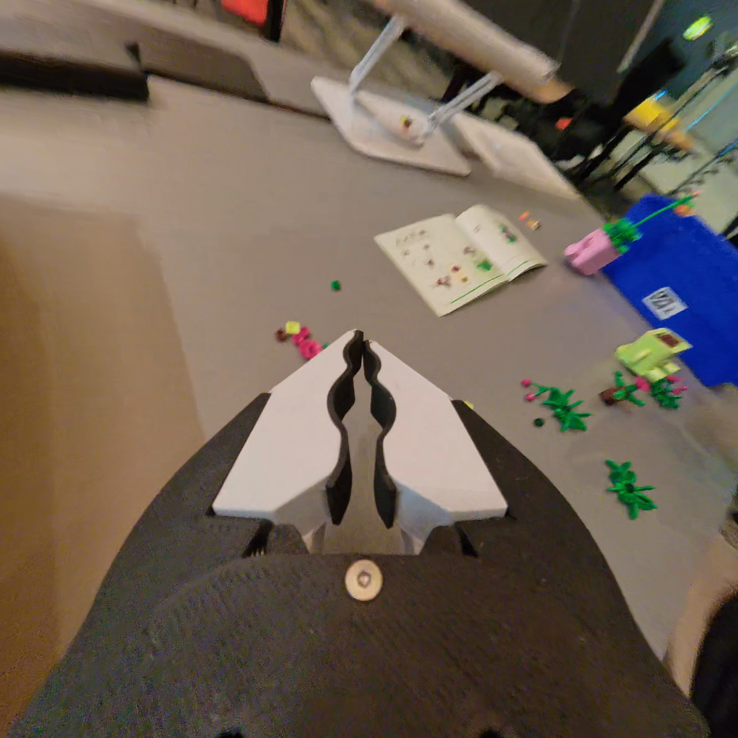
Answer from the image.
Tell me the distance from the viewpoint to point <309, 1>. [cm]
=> 293.5
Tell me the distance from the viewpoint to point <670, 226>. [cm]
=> 42.9
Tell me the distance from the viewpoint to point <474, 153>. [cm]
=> 55.3
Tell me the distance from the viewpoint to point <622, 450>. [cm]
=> 29.4
